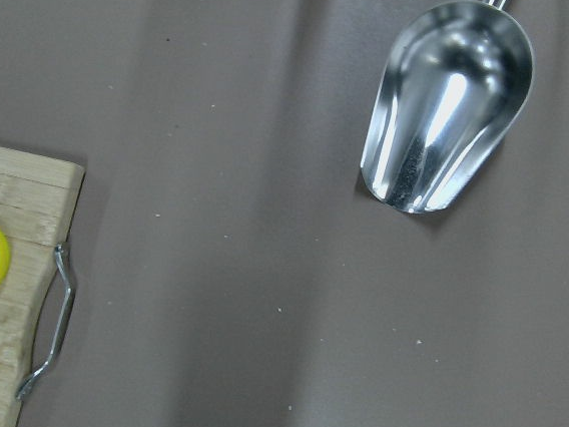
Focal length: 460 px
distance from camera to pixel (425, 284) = 33.5 centimetres
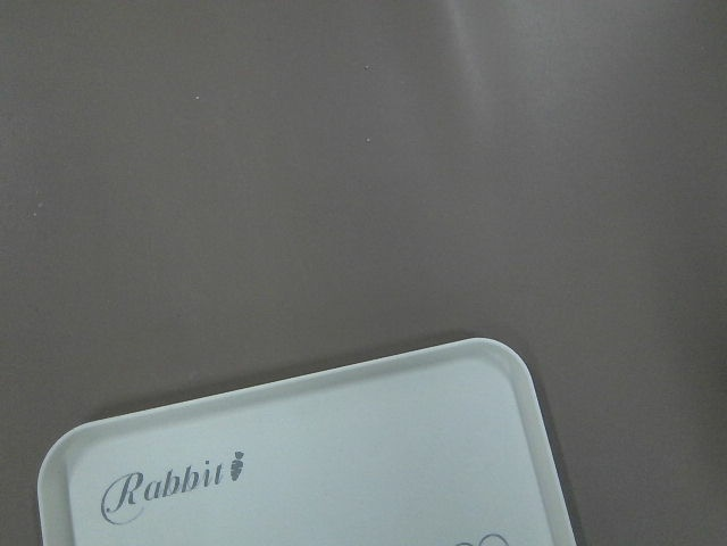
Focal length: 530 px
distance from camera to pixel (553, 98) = 40.0 centimetres
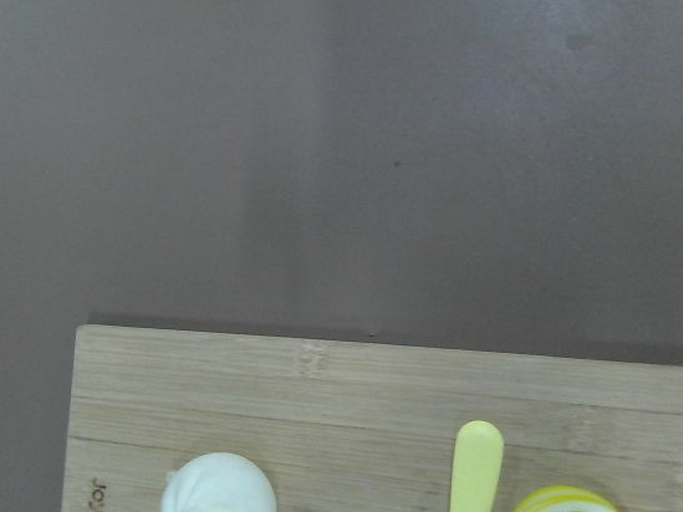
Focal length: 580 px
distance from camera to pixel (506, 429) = 27.7 centimetres
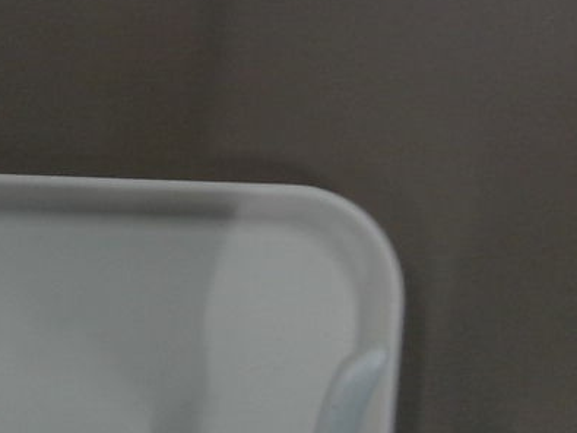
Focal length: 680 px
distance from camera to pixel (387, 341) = 19.1 centimetres
